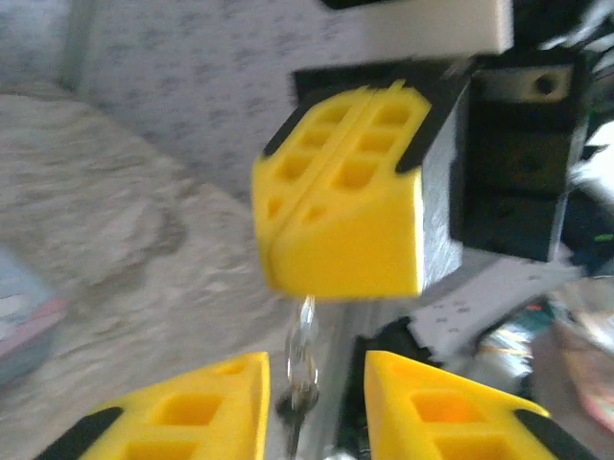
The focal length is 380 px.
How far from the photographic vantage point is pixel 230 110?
745 mm

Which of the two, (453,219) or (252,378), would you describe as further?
(453,219)

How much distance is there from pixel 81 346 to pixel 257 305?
0.245m

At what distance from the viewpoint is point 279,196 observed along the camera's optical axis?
3.78 inches

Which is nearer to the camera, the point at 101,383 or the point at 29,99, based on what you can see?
the point at 101,383

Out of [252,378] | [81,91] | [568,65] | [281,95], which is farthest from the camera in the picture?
[81,91]

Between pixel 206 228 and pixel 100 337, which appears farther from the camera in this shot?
pixel 206 228

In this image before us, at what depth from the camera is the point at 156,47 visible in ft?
2.354

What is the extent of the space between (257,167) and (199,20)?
70.2 cm

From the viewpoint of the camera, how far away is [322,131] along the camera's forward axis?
109 millimetres

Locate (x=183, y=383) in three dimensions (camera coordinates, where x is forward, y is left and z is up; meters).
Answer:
(0.073, 0.025, -0.030)

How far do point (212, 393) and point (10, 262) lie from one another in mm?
391

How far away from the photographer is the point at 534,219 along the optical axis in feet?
0.405

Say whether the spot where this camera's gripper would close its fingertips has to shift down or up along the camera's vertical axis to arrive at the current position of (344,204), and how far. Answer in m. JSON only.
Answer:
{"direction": "up", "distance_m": 0.041}

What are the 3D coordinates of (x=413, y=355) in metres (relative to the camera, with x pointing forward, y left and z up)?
(0.465, -0.125, -0.154)

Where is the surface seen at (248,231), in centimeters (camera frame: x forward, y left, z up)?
(70.8, 11.8, -0.2)

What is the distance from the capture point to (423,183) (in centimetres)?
8.7

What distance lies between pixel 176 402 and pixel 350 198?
0.182 ft

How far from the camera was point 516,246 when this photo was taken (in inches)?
5.11

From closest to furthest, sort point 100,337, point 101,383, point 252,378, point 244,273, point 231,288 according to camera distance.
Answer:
point 252,378 < point 101,383 < point 100,337 < point 231,288 < point 244,273

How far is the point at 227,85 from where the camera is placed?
72.2cm

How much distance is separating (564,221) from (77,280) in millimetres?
576

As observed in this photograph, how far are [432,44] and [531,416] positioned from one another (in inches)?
4.50

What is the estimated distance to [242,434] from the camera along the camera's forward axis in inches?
2.53

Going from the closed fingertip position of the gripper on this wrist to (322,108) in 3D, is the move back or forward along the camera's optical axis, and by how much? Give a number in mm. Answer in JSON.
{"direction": "forward", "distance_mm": 24}

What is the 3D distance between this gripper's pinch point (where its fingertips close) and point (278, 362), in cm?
46.2

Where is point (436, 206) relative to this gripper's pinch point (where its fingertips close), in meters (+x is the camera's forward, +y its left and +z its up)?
(0.004, -0.031, 0.041)
